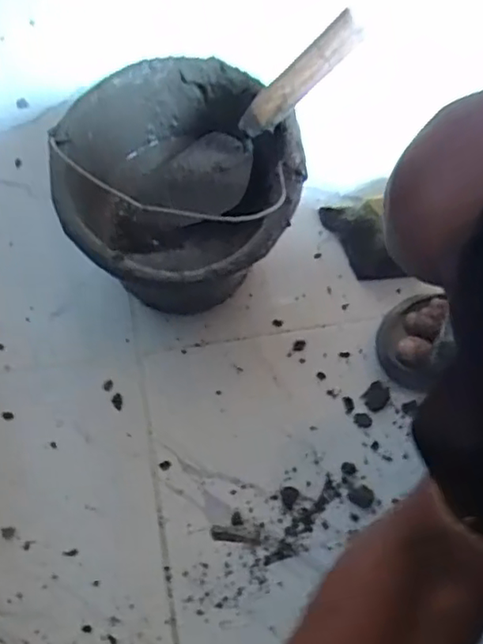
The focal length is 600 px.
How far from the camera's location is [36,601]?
517 millimetres

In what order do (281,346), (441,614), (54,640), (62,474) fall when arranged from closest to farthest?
(441,614) → (54,640) → (62,474) → (281,346)

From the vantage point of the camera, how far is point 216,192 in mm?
594

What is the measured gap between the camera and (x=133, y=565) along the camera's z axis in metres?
0.534

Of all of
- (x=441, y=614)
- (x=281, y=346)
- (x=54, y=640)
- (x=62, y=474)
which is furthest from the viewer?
(x=281, y=346)

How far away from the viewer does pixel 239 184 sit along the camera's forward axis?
1.935ft

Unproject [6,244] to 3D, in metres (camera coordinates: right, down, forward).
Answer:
(-0.263, -0.086, 0.673)

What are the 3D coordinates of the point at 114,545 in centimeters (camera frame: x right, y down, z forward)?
(-11.7, 20.5, 54.1)

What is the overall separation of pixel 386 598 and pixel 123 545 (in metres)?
0.298

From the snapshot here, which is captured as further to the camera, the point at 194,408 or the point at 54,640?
the point at 194,408

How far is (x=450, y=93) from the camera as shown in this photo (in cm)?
187.2

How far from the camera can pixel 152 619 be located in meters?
0.518

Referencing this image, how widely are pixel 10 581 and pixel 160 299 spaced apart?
0.304 m

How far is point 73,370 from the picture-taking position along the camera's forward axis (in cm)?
61.5

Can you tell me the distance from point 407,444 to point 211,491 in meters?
0.199

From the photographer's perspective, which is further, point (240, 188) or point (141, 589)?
point (240, 188)

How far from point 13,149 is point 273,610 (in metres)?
0.587

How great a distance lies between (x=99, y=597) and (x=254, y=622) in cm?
13.9

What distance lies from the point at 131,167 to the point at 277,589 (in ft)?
1.454

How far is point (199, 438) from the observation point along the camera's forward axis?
1.943 feet

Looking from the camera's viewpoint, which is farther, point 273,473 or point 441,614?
point 273,473

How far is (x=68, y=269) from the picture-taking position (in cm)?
66.0

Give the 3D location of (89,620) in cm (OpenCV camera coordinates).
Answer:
(-13.3, 26.2, 51.3)
